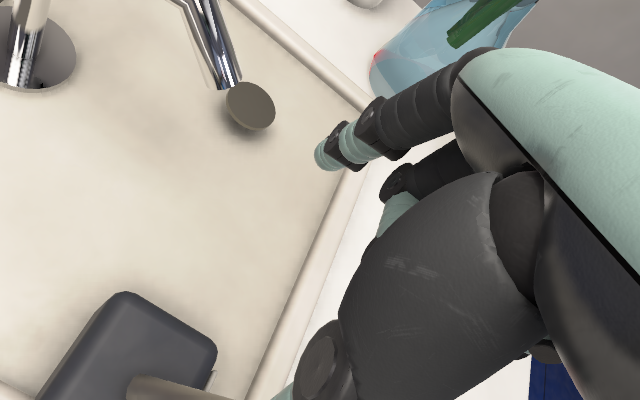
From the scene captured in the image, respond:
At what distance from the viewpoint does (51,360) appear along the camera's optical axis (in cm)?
39.2

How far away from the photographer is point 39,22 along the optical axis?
0.429 meters

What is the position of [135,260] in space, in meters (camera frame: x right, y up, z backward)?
(-0.167, -0.055, -0.457)

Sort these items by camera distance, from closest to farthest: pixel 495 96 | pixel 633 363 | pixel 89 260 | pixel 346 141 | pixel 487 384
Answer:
pixel 633 363 < pixel 495 96 < pixel 346 141 < pixel 89 260 < pixel 487 384

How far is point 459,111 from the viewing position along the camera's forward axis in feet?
0.344

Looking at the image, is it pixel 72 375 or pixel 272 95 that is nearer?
pixel 72 375

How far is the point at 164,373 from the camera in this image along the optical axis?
377 millimetres

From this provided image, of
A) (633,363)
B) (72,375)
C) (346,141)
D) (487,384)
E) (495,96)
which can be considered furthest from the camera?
(487,384)

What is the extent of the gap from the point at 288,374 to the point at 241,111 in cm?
28.0

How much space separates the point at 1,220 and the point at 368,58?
1.891ft

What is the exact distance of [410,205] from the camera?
15.7 cm

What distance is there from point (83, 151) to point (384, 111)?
397mm

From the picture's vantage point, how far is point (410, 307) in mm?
79

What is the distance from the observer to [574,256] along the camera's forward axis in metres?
0.062

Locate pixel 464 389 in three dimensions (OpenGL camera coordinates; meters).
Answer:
(0.024, -0.032, -0.085)

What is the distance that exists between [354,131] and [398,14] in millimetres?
816

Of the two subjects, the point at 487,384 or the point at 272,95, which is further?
the point at 487,384

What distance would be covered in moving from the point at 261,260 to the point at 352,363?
449 millimetres

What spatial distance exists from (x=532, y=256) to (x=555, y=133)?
0.019 meters

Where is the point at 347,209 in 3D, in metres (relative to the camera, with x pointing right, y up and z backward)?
(0.033, -0.011, -0.608)

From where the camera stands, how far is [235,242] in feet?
1.713

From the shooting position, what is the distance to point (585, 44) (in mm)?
1333
